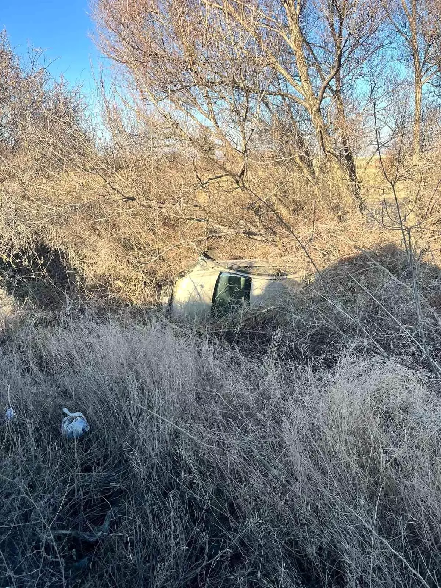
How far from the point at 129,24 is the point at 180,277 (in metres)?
5.43

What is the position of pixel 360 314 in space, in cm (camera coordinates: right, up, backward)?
(159, -23, -441)

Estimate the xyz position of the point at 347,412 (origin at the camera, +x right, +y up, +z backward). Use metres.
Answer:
(0.83, -0.77, -2.54)

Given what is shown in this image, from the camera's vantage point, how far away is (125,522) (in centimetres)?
218

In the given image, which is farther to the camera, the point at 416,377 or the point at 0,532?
the point at 416,377

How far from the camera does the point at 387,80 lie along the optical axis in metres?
8.66

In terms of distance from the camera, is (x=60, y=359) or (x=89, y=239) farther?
(x=89, y=239)

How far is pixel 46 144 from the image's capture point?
773 centimetres

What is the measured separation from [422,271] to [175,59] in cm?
586

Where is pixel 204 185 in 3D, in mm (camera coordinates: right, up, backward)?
(-317, 2149, -7711)

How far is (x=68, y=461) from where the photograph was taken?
2.69m

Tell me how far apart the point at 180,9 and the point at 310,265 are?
202 inches

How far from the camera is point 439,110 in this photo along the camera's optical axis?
29.8ft

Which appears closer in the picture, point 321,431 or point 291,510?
point 291,510

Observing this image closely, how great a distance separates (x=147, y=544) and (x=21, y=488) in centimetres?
82

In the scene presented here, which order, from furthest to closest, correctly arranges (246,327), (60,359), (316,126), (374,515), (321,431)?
(316,126) > (246,327) > (60,359) > (321,431) > (374,515)

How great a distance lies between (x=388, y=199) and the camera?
8039 mm

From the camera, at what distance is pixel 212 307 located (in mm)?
5844

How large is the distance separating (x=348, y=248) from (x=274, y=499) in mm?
5347

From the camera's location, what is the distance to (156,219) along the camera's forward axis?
8.20 m

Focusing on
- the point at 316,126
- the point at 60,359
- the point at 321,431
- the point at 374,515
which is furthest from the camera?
the point at 316,126

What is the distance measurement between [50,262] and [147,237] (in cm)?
268

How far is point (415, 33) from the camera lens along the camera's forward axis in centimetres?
886
